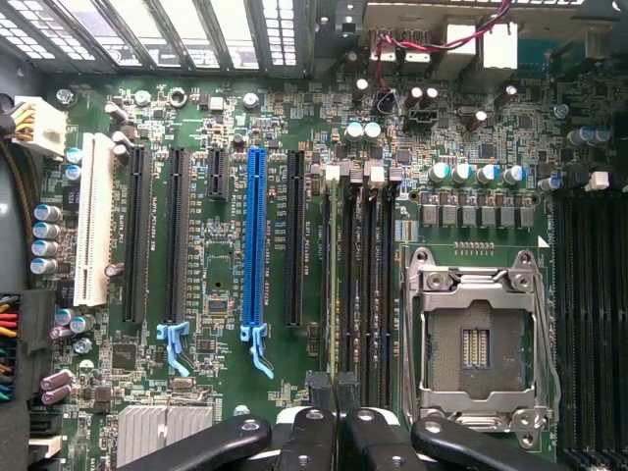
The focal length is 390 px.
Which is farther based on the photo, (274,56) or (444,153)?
(444,153)

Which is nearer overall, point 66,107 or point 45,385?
point 45,385

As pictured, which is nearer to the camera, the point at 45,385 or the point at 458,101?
the point at 45,385

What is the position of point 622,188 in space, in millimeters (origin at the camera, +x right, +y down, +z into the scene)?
(161, -27, 199)

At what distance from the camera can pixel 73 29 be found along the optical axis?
0.171m

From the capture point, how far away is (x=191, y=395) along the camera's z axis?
19.9cm

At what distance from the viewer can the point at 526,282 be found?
0.202 metres

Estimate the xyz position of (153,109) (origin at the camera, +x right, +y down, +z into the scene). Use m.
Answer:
(-0.087, -0.071, 0.209)

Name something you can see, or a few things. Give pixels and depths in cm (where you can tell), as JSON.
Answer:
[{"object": "empty processor socket", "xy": [475, 343], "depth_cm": 20.1}, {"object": "ram", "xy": [333, 274]}]

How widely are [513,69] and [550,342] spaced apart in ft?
0.465

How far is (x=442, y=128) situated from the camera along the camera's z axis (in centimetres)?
21.1

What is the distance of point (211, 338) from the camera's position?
20.1 cm

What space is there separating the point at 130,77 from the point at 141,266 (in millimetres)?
104

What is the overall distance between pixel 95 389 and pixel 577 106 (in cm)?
30.2

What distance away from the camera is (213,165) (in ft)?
0.653

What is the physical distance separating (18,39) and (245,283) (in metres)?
0.156

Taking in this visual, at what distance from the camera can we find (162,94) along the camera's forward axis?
0.209 m

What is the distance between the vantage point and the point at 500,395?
19.8cm
